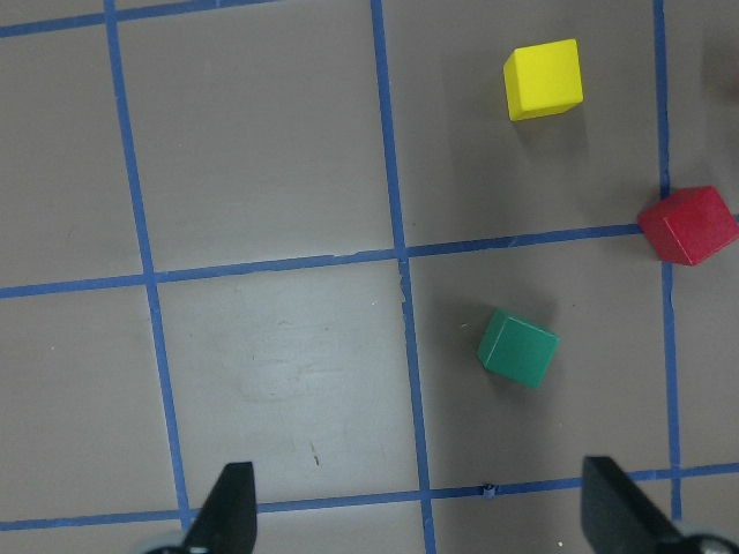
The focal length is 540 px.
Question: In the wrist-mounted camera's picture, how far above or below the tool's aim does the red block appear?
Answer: Measured in the wrist cam image, the red block's vertical distance from the end effector's aim line is 7.0 cm up.

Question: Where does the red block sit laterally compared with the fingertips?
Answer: The left-right offset of the red block with respect to the end effector is 24.6 cm to the right.

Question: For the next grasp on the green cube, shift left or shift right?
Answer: Measured against the claw, the green cube lies right.

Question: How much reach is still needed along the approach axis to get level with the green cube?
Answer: Measured along the approach axis, the fingertips are short of the green cube by 29.1 cm.

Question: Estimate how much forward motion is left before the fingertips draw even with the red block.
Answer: The along-axis distance from the fingertips to the red block works out to 28.9 cm.

